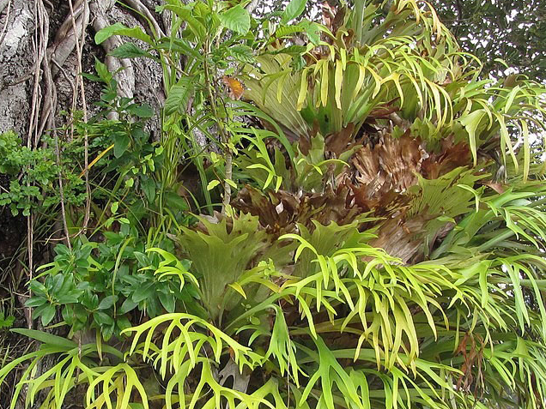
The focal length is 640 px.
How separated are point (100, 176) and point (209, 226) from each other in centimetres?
58

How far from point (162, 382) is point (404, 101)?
1.26 meters

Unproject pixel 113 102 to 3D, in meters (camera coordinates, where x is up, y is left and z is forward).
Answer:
(0.32, 0.50, 2.01)

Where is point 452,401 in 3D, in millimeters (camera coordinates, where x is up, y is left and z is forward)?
(-576, -519, 1862)

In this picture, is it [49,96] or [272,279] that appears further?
[49,96]

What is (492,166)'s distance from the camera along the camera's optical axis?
2.31m

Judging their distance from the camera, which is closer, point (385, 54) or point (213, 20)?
point (213, 20)

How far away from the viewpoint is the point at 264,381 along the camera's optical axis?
1.82m

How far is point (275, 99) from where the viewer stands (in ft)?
7.27

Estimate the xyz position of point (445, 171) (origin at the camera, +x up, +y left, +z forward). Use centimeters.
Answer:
(10, -53, 209)

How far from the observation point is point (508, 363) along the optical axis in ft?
6.76

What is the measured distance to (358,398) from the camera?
1656 millimetres

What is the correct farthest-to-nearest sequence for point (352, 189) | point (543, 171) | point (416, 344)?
1. point (543, 171)
2. point (352, 189)
3. point (416, 344)

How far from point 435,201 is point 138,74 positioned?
1.21 metres

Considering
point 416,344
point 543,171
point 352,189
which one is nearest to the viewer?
point 416,344

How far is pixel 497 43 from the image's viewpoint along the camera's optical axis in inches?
225

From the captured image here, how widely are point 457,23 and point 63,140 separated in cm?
445

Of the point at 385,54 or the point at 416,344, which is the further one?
the point at 385,54

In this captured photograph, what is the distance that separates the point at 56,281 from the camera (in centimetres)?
163

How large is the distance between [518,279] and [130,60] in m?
1.55

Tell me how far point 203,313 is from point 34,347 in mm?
524

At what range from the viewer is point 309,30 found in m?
1.89

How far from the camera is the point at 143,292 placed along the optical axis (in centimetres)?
164
